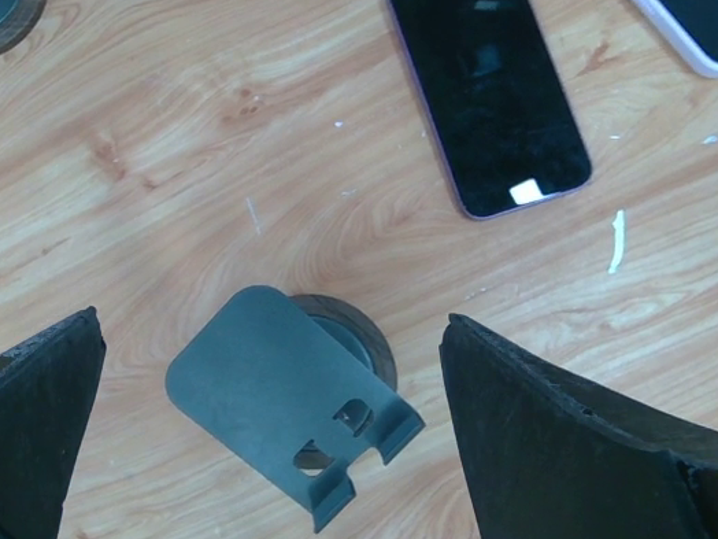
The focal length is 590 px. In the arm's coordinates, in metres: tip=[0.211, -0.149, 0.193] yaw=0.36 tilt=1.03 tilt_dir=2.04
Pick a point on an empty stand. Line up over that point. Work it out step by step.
Empty stand: at (288, 399)
Spot straight below the gripper: (315, 327)
Gap right in the picture ≈ -0.013 m
Gap up in the picture ≈ -0.031 m
Picture right, in the arm's axes = (cos(yaw), sin(yaw)) = (cos(0.36), sin(0.36)) = (0.936, 0.352)
Picture up, in the arm's axes = (-sin(yaw), cos(yaw)) = (-0.352, 0.936)
Move = gap right * picture right + gap up * picture up = -0.013 * (0.936, 0.352) + (-0.031) * (-0.352, 0.936) = (-0.001, -0.034) m
Goal = tip + move = (0.211, -0.149) + (-0.001, -0.034) = (0.210, -0.183) m
Length of the move = sqrt((-0.001)^2 + (-0.034)^2) = 0.034 m
Lined up before the move (within 0.02 m)? 0.034 >= 0.02, so no
